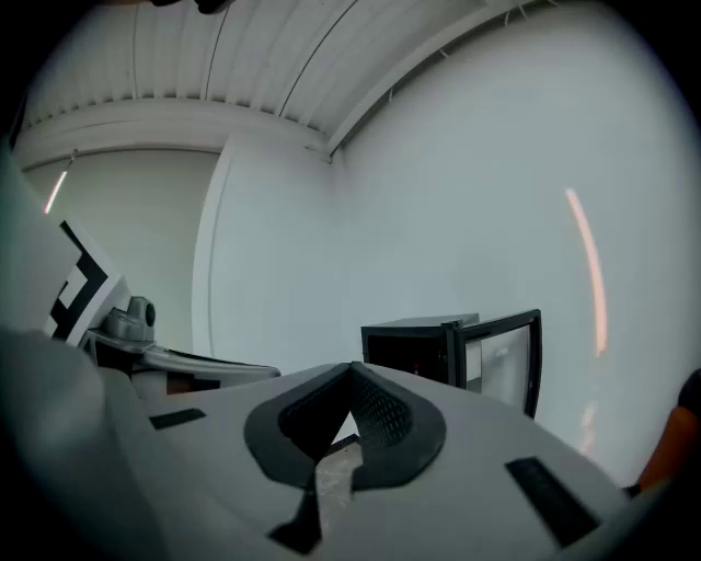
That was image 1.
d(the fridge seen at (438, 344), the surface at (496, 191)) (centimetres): 68.8
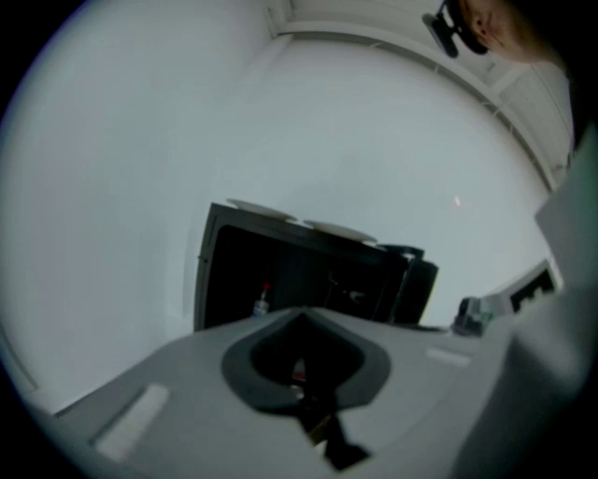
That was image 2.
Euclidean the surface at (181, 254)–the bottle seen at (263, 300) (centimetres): 47.9
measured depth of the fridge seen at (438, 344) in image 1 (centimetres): 43.6
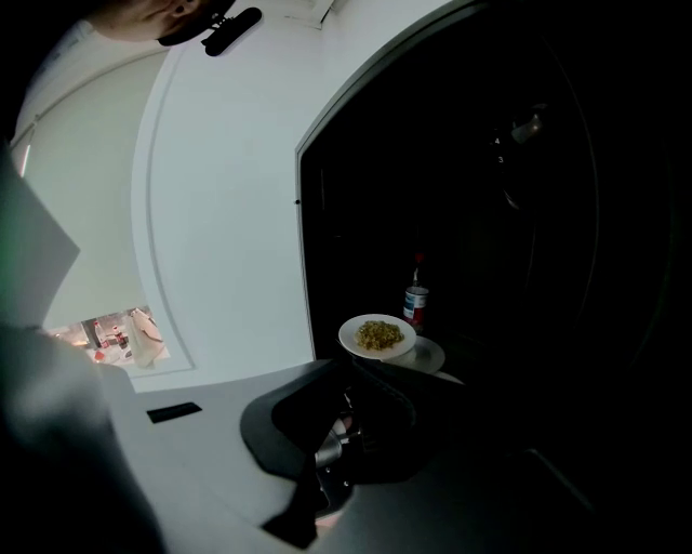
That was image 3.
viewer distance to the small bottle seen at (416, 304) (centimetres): 39.5
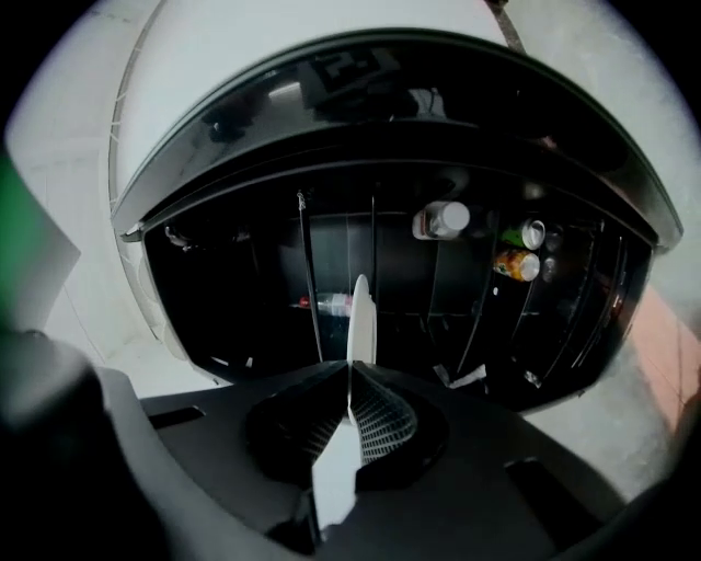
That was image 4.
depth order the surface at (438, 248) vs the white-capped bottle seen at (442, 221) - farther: surface at (438, 248)
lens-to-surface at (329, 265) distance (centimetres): 44.8
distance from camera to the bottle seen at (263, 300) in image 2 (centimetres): 50.9
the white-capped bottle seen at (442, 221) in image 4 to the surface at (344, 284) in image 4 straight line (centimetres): 31.0
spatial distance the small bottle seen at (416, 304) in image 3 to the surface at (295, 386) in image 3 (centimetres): 38.5
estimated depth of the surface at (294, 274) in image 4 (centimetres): 47.8
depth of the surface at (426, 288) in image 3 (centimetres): 39.9
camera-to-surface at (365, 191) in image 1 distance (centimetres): 115.3
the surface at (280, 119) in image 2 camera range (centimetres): 57.6
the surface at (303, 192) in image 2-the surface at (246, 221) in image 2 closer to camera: surface at (246, 221) in image 2
